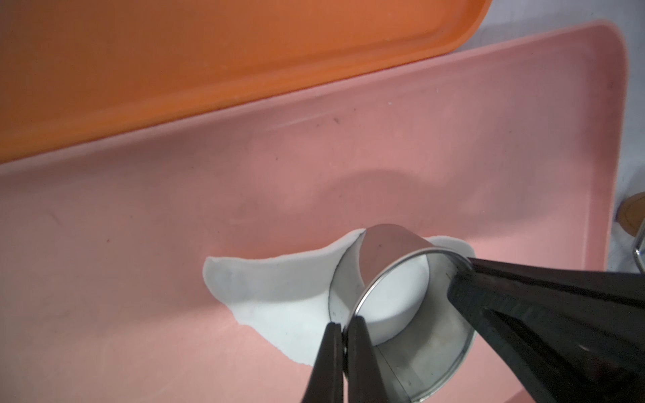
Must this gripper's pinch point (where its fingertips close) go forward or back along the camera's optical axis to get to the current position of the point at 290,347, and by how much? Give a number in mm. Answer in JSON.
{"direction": "forward", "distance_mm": 27}

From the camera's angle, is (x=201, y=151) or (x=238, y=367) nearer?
(x=201, y=151)

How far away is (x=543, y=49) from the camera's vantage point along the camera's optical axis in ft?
0.440

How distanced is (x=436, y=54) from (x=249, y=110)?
0.092m

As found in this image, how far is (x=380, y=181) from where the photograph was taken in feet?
0.388

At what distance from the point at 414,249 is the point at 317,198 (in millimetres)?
48

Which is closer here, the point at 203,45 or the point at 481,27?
the point at 203,45

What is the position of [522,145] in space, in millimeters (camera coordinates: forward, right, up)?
(144, 125, 33)

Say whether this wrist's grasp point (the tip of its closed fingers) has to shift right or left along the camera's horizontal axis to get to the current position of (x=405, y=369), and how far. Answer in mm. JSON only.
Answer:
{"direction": "right", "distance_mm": 39}

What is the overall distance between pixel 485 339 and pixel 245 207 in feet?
0.401

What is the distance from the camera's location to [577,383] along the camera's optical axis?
0.260 feet

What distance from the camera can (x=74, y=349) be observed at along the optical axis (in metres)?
0.090

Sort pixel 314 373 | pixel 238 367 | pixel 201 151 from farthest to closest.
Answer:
pixel 238 367, pixel 201 151, pixel 314 373

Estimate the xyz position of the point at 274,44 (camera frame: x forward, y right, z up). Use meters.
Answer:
(0.090, -0.021, 0.058)

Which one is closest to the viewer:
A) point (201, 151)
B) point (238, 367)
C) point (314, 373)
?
point (314, 373)

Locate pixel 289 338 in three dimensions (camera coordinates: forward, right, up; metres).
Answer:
(0.121, -0.021, -0.069)

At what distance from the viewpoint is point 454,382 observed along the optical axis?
0.571ft

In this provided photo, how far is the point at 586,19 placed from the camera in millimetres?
140

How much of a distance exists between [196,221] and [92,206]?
3.4cm

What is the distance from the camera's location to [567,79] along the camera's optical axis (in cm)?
14.5

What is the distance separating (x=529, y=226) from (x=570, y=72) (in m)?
0.098

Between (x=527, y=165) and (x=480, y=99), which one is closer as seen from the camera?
(x=480, y=99)

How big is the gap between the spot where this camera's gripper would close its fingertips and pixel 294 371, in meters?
0.055

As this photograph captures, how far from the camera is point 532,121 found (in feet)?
0.470

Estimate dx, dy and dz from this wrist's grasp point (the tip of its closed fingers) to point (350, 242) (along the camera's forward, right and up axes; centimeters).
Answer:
(2.5, 1.2, 2.9)

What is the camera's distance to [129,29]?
0.248 ft

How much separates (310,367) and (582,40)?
0.829 feet
